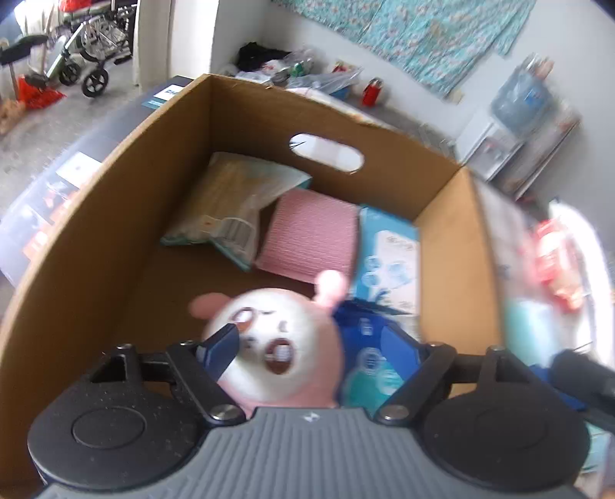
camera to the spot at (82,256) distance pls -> Approx. 13.2 cm
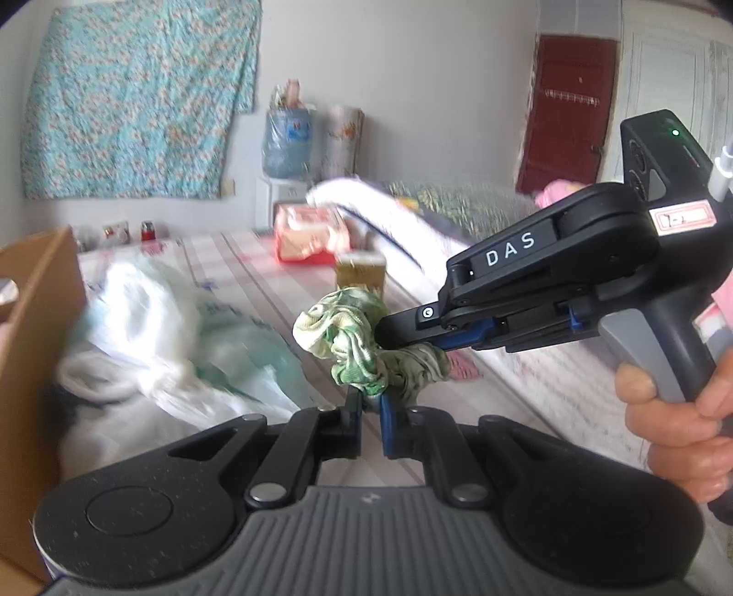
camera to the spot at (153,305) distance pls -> Approx. 18.2 cm
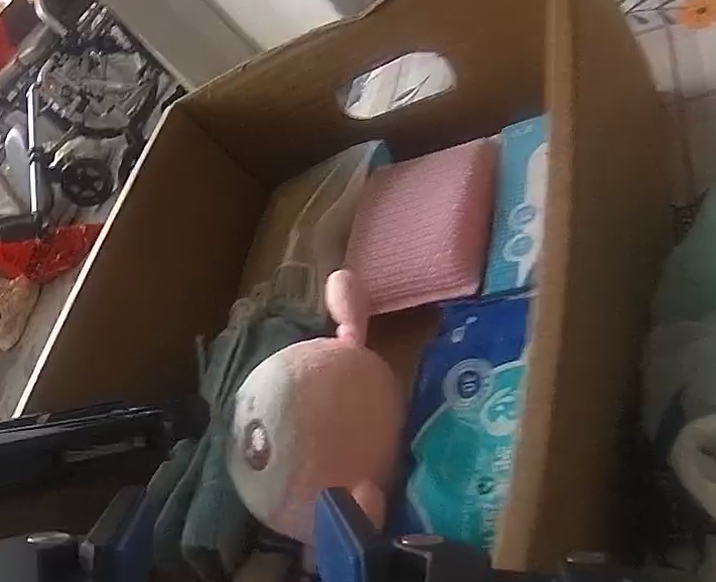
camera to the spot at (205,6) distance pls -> Approx. 184.3 cm
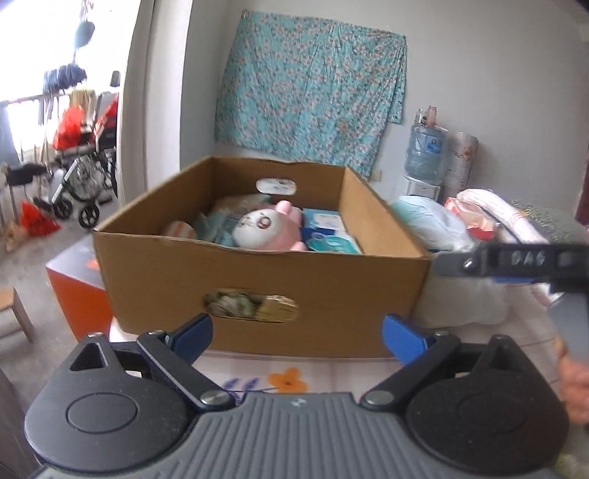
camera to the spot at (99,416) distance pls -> Approx. 4.3 cm
